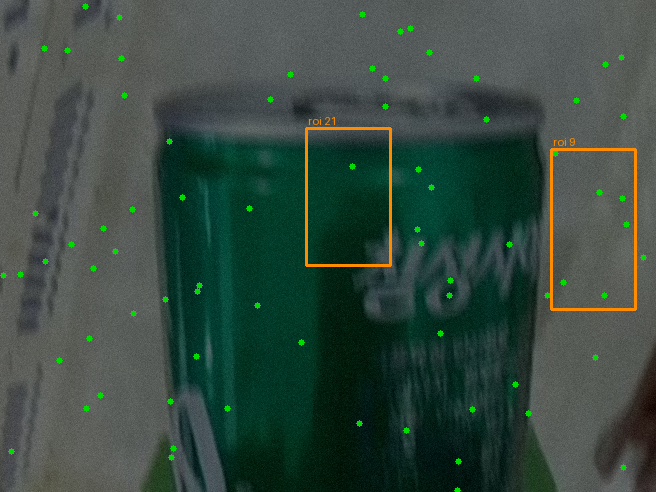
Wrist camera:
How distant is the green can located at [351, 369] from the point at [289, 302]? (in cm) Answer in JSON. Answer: {"value_cm": 1.0}
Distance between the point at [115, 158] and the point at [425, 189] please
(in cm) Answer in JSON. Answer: {"value_cm": 35.7}
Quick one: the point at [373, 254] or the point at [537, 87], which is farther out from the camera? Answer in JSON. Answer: {"value": "point at [537, 87]"}
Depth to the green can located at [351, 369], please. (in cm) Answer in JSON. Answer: {"value_cm": 9.8}
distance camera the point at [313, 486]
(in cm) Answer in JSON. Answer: {"value_cm": 10.2}
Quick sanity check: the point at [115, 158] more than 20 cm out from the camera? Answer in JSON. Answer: {"value": true}
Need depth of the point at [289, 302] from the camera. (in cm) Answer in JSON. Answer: {"value_cm": 9.7}
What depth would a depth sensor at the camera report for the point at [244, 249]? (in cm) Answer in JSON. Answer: {"value_cm": 9.7}
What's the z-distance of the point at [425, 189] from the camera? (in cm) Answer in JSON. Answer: {"value_cm": 9.3}
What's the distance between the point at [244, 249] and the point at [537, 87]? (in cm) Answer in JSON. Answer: {"value_cm": 31.0}
